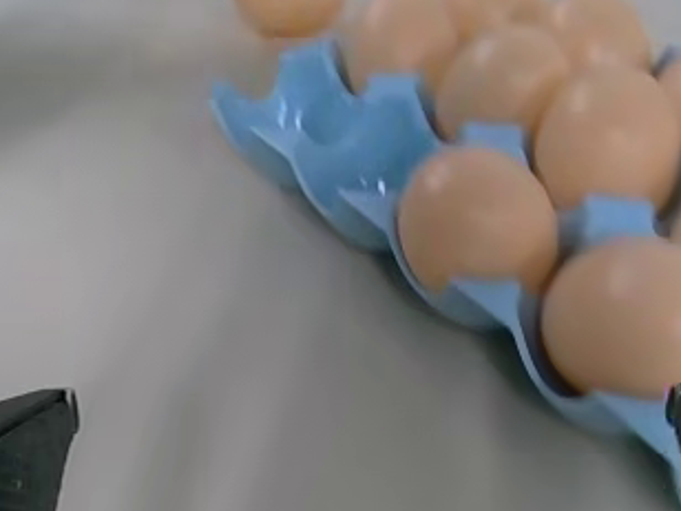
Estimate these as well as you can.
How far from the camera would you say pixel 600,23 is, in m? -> 0.310 m
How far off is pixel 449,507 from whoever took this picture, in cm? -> 21.0 cm
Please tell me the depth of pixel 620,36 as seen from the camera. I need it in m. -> 0.307 m
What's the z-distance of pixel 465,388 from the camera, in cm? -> 24.3 cm
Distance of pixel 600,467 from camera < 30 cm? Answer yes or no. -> yes
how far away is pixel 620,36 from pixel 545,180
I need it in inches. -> 3.2 in
